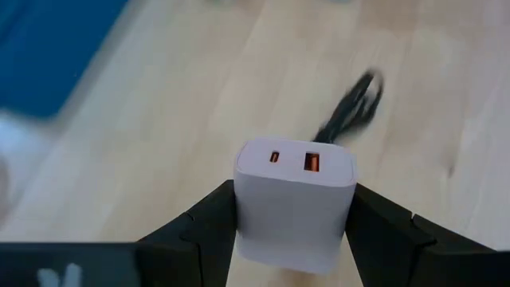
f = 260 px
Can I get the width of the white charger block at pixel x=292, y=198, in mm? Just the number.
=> 38
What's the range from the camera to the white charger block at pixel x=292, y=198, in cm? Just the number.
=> 8.5
